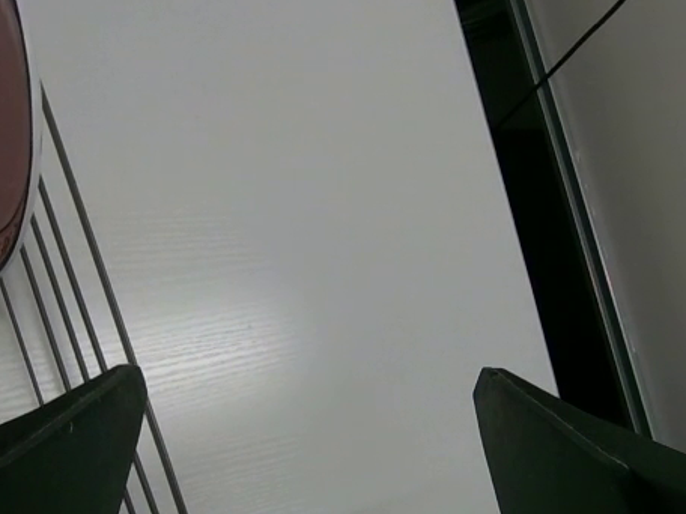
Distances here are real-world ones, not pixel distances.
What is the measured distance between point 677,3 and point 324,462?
60.4cm

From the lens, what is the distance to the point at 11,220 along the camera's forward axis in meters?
0.254

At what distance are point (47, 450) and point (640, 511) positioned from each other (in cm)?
8.8

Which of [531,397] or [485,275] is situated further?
[485,275]

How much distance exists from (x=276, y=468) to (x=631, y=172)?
548 mm

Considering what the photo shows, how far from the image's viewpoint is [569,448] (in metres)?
0.095

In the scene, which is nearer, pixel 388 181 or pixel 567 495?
pixel 567 495

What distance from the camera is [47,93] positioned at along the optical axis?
389mm

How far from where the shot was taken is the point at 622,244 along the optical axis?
0.722 m

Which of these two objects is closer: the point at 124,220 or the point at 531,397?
the point at 531,397

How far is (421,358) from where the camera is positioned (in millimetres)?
488

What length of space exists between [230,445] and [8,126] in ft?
0.785

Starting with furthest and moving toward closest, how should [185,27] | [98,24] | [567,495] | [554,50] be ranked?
[554,50] → [185,27] → [98,24] → [567,495]

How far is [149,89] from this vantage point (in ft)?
1.404

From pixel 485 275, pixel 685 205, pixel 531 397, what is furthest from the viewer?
pixel 685 205

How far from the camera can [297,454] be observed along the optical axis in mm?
410

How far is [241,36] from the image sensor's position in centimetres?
48.1

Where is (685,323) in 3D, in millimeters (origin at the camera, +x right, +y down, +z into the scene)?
(380, 75, 669)

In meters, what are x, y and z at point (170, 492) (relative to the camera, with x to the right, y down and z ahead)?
(-0.109, 0.149, 0.359)

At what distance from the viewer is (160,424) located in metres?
0.368

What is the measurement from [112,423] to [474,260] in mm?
458

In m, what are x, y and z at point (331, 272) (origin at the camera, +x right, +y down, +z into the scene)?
(-0.009, 0.013, 0.466)

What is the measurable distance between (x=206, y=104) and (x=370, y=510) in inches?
12.87
